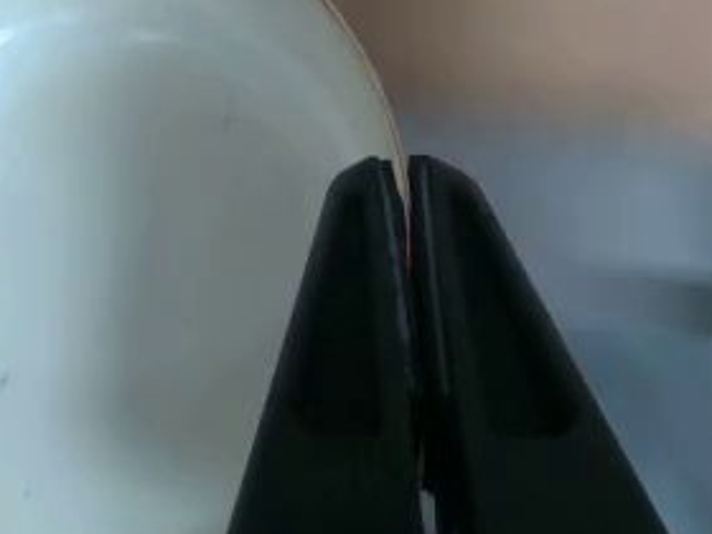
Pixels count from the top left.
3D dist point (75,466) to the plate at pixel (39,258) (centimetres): 4.3
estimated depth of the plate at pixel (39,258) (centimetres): 17.4
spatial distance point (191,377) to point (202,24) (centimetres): 7.0
